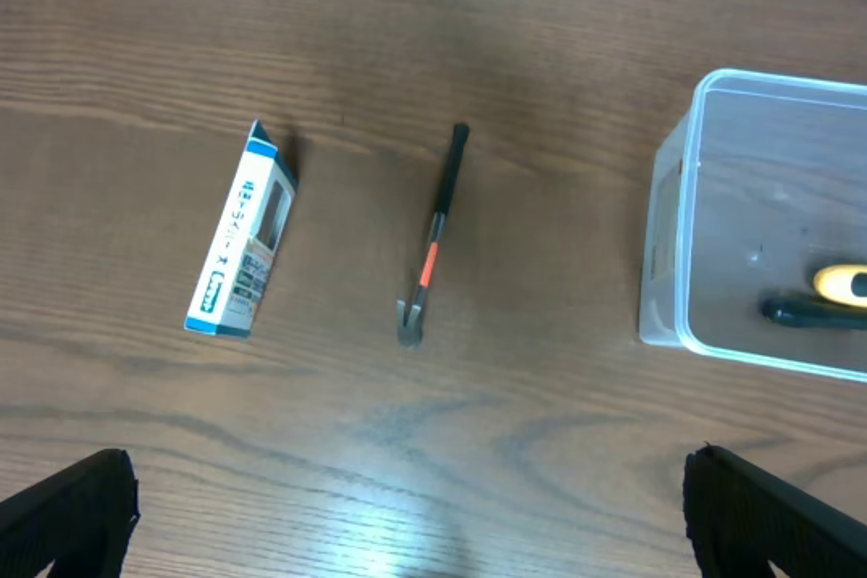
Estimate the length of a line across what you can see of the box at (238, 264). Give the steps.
Actual size ~ 13.0 cm
Endpoints: (214, 335), (278, 152)
Size in pixels = sqrt((278 - 214)**2 + (335 - 152)**2) = 194 px
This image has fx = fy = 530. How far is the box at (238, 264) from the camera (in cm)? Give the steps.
Depth = focal length * actual size / size in pixels = 530 * 13.0 / 194 = 35.5 cm
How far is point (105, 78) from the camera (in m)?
0.451
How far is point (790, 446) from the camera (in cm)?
38.8
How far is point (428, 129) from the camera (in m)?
0.437
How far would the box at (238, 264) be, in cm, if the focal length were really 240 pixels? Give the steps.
Depth = focal length * actual size / size in pixels = 240 * 13.0 / 194 = 16.1 cm
